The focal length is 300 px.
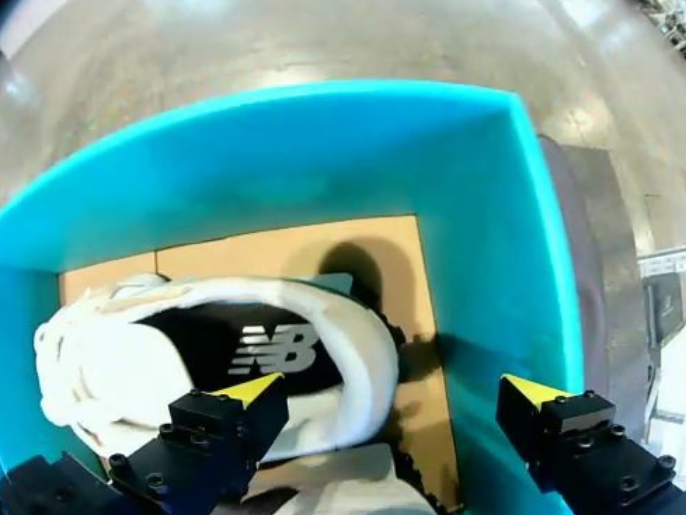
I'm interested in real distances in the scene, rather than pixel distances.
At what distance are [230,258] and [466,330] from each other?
0.555ft

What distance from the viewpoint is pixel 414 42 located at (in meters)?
1.249

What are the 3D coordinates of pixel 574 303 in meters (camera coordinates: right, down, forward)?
(0.082, 0.016, 0.081)

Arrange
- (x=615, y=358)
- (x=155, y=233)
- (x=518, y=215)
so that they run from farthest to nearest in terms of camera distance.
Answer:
1. (x=615, y=358)
2. (x=155, y=233)
3. (x=518, y=215)

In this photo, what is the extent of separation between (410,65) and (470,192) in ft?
4.728

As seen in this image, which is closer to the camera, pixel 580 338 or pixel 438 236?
pixel 580 338

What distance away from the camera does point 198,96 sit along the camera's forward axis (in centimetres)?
110.1

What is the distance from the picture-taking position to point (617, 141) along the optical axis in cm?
130.1

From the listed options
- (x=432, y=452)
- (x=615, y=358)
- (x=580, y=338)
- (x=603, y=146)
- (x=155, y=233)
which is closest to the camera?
(x=580, y=338)

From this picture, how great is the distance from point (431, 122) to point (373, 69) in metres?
1.372

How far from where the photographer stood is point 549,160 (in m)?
0.251

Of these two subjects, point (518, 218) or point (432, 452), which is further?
point (432, 452)

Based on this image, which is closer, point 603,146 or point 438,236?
point 438,236

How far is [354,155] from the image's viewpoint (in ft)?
0.416

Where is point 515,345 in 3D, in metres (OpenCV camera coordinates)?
(0.077, 0.040, 0.113)

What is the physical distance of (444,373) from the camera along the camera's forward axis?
0.670ft

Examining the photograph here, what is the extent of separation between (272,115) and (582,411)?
0.131 metres

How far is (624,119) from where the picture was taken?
135.4 cm

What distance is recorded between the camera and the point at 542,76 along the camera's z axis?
1315 millimetres

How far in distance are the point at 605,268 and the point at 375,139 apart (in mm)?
315

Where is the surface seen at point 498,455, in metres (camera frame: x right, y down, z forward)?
(0.087, 0.118, 0.128)

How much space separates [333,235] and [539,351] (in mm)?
157

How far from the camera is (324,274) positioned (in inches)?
8.29
